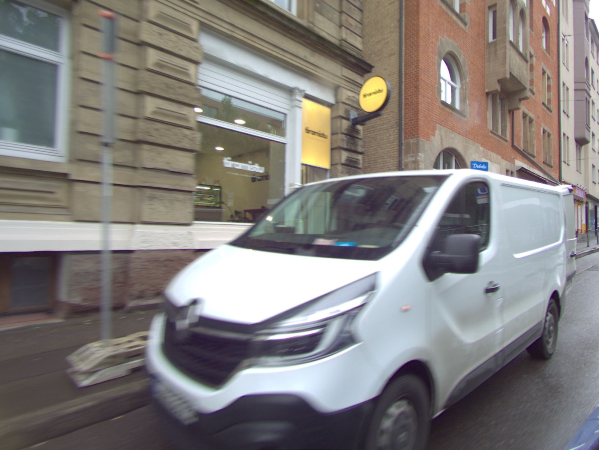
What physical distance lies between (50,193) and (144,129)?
1454 mm

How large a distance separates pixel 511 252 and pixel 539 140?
21.1 metres

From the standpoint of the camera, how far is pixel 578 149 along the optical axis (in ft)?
90.1

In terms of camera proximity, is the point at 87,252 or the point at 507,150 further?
the point at 507,150

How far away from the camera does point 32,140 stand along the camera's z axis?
4.92 metres

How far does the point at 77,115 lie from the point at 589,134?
33.9 m

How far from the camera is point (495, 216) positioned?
2870 mm

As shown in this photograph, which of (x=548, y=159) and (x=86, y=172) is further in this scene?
(x=548, y=159)

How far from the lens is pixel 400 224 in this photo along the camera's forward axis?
2292 mm

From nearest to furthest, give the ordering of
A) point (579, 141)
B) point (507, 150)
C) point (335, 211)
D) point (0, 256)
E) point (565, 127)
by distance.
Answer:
point (335, 211), point (0, 256), point (507, 150), point (565, 127), point (579, 141)

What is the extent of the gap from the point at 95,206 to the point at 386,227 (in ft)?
13.9

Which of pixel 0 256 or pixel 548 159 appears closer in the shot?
pixel 0 256

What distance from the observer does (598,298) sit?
704 cm

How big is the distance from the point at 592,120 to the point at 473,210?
34.2 m

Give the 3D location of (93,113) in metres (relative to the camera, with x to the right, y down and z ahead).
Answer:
(-2.77, -1.45, 5.10)

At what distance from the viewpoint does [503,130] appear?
16893mm

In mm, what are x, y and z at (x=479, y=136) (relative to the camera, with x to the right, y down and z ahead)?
(7104, -3346, 14367)

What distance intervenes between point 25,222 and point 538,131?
76.4ft

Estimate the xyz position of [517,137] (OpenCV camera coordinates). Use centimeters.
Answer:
(1051, -408, 1751)

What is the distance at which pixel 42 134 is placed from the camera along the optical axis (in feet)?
16.5

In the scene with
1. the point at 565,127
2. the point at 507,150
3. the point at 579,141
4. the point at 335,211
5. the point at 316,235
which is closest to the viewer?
the point at 316,235

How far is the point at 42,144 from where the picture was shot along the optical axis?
16.5 feet

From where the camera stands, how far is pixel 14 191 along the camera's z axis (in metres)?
4.55
